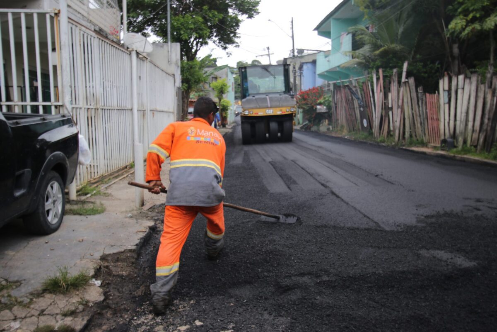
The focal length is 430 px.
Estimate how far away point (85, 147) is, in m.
5.61
